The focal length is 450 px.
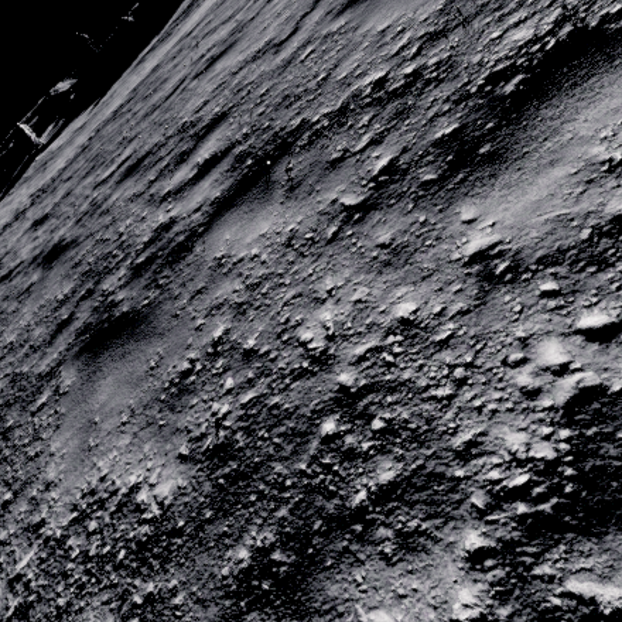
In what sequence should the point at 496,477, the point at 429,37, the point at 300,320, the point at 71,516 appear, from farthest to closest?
the point at 429,37
the point at 71,516
the point at 300,320
the point at 496,477

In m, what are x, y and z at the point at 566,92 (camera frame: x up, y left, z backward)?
(0.91, -1.06, -1.88)

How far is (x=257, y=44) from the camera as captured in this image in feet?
19.9

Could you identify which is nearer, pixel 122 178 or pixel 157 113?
pixel 122 178

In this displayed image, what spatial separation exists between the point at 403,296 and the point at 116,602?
181 cm

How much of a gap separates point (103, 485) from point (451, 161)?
8.27 ft

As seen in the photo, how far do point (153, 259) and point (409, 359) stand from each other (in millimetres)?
3050

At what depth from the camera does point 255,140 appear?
4.03 metres

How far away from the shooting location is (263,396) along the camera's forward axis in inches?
81.4

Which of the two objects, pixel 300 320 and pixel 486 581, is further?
pixel 300 320

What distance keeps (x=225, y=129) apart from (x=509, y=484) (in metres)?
4.60

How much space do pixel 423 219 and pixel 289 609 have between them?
5.15 ft

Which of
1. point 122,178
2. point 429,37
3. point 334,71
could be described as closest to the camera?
point 429,37

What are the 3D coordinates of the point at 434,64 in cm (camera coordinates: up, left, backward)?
(150, -74, -271)

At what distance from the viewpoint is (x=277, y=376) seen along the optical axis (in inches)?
81.8

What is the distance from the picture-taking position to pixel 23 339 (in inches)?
216

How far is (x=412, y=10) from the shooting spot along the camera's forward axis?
3367 mm

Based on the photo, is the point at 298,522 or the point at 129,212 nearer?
the point at 298,522

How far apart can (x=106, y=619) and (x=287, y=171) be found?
2.74 meters

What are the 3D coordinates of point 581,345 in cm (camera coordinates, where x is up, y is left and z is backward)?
(-10, -77, -130)

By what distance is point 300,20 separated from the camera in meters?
5.32

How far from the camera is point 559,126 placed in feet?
5.92

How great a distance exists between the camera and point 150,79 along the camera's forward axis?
13.5 m
